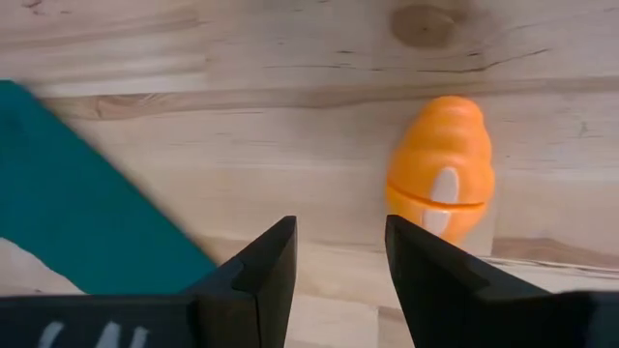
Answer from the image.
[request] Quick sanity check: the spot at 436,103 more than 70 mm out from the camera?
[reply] yes
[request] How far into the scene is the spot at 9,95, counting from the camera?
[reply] 194 mm
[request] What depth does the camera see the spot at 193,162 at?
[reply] 187 mm
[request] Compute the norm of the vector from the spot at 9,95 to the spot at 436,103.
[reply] 251 mm
